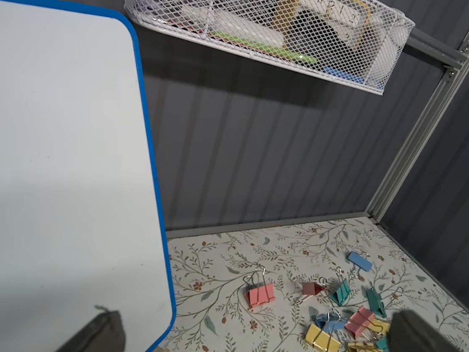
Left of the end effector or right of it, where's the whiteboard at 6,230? left
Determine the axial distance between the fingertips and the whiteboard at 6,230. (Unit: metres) 0.081 metres
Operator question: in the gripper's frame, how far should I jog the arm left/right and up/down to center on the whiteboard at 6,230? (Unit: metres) left 0.156 metres, then down 0.029 metres
